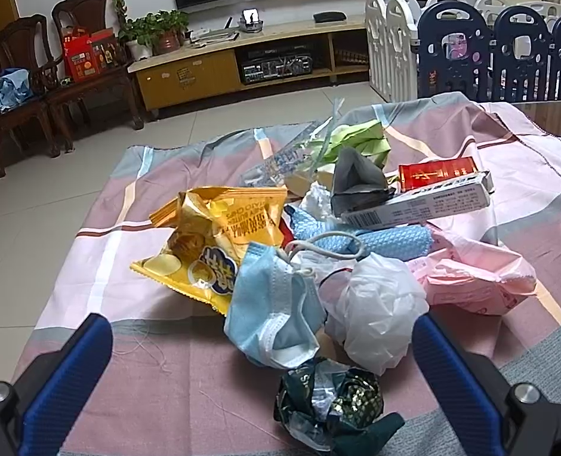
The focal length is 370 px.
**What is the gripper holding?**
The gripper is open and isn't holding anything.

**Estimate how far from the lens the crumpled dark green foil wrapper near (335, 412) is. [cm] Tell me briefly.**
I'd estimate 17.2 centimeters.

**Tell me how far into the scene the scrunched white plastic bag near (374, 307) sits, measured from the camera. [cm] Tell me briefly.**
Looks like 20.6 centimeters.

**Depth check: is the long white cardboard box near (419, 206) in front of the pink crumpled plastic wrapper near (472, 277) from the camera's point of view? (yes/no)**
no

**Is the light blue disposable face mask near (273, 307) at less than 10 centimeters from the camera? (yes/no)**
no

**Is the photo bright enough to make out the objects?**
Yes, the scene is evenly lit and the objects are easy to make out.

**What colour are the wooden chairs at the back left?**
Dark brown

